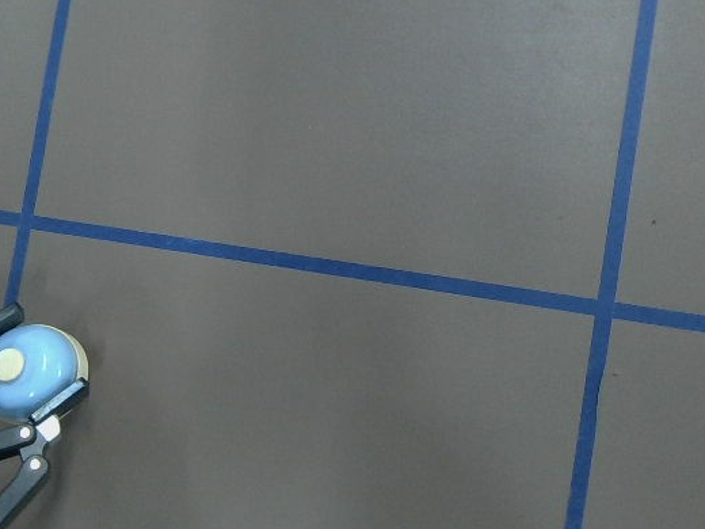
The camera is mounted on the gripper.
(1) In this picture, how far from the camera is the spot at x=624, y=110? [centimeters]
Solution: about 39.8cm
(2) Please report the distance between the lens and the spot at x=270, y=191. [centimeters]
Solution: about 41.9cm
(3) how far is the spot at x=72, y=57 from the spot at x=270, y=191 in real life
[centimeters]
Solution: about 17.9cm
